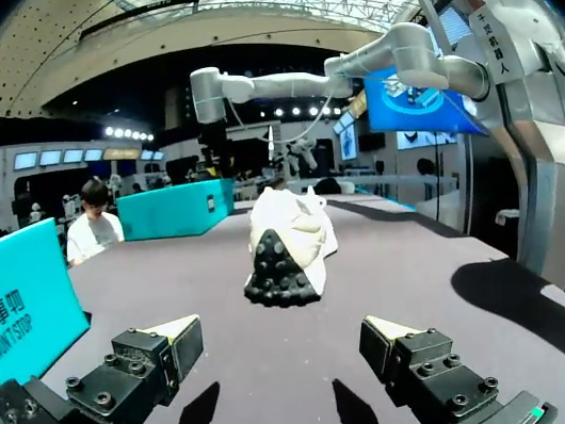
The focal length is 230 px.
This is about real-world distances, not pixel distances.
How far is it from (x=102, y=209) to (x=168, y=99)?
504.1cm

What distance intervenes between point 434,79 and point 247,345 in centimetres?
66.1

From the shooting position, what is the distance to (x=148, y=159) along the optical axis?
18.118ft

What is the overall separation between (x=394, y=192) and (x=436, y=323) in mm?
4697

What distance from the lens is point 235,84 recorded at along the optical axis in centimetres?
66.1

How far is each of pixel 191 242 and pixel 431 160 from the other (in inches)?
161.68

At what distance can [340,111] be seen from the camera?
5897mm

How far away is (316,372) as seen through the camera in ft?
0.444

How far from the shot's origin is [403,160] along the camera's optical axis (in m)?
4.471

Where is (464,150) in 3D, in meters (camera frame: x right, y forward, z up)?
(1.524, 1.401, 0.567)

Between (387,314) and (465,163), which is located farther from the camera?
(465,163)

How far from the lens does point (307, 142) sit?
336.1 cm

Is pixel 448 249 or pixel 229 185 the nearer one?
pixel 448 249

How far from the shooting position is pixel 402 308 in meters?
0.195

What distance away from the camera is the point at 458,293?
0.194 m

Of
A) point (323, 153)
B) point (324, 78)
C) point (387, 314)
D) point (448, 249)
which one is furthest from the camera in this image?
point (323, 153)

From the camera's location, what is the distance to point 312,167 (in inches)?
148.57

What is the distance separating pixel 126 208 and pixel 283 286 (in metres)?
0.603

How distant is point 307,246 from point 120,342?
0.200 m

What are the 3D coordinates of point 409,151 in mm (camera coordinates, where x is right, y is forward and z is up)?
(2645, 4082, 1321)

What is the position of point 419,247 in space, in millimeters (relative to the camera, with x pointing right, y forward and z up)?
(247, 350, -59)

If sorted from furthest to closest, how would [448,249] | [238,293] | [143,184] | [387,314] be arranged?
[143,184]
[448,249]
[238,293]
[387,314]

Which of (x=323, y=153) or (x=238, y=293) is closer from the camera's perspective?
(x=238, y=293)
